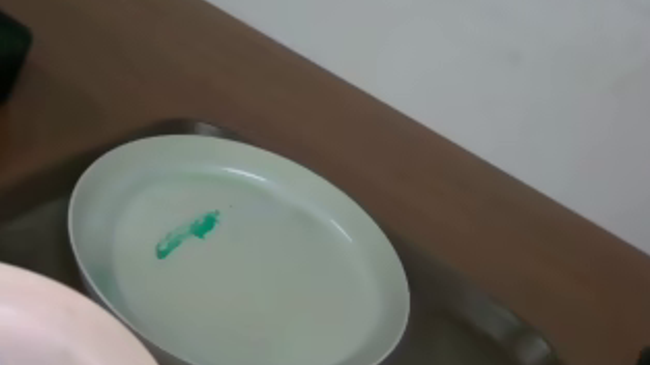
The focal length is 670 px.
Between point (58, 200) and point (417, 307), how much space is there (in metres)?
0.218

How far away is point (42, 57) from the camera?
480mm

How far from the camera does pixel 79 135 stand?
1.380 ft

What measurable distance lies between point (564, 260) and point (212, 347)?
1.087 ft

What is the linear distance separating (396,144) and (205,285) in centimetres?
28.9

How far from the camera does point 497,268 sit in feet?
1.630

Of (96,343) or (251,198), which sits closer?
(96,343)

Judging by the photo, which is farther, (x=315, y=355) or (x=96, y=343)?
(x=315, y=355)

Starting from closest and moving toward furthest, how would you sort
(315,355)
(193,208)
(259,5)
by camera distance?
(315,355), (193,208), (259,5)

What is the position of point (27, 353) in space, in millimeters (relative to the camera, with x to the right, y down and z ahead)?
(-121, 69, 275)

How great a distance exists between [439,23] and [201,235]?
0.343 meters

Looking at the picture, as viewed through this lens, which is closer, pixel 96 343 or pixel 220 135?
pixel 96 343

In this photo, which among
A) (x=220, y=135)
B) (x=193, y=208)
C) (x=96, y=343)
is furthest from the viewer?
(x=220, y=135)

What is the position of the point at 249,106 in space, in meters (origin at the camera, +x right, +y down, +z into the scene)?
(-0.062, -0.062, 0.546)

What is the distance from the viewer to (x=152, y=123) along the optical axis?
46.5 cm

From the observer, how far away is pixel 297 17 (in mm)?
669

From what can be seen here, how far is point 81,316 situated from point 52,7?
35.3 centimetres

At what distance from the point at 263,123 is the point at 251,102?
3.0cm

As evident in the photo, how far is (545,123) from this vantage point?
0.623 meters

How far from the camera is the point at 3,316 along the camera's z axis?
281mm

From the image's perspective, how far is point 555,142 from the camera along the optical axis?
2.053 ft

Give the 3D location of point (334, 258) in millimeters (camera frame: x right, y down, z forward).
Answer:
(5, 46, 420)

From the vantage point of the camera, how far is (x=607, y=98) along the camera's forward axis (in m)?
0.595
